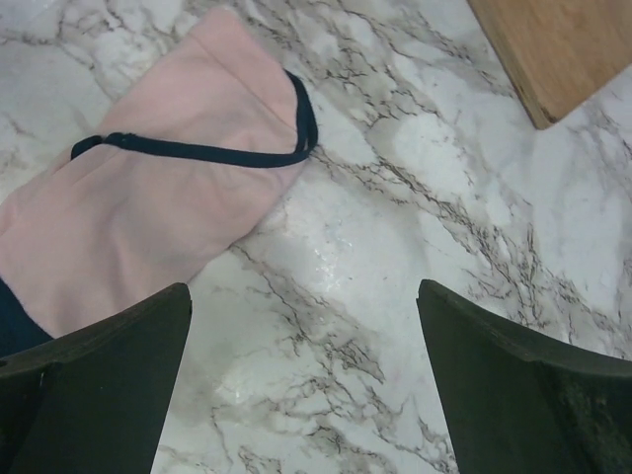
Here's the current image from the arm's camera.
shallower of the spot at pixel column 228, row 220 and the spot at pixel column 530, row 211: the spot at pixel column 228, row 220
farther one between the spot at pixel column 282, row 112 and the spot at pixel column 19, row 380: the spot at pixel column 282, row 112
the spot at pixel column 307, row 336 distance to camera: 0.245 m
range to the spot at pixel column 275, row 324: 0.239 m
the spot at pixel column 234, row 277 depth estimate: 0.231 m
